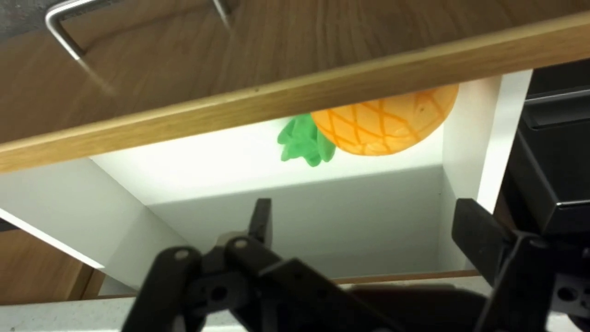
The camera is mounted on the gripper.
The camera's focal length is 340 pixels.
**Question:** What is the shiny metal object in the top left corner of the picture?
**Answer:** a handle

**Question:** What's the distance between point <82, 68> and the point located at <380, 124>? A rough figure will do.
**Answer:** Estimated: 0.18 m.

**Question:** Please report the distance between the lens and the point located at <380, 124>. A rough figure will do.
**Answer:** 0.20 m.

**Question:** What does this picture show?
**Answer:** A black gripper is in front of an open white drawer with a wooden front, and an orange and green pineapple-shaped object lies inside.

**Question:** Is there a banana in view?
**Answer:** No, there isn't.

